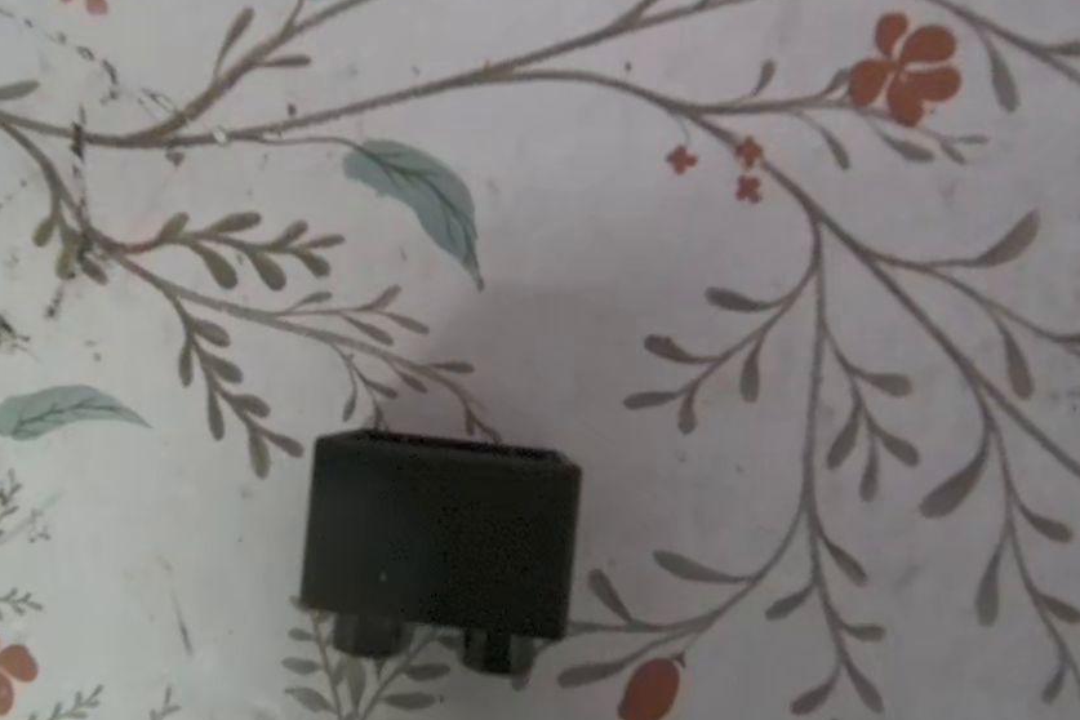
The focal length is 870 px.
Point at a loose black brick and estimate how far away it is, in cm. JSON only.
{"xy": [439, 543], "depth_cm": 10.5}
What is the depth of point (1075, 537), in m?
0.13
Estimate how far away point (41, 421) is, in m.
0.14
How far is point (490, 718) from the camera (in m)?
0.13
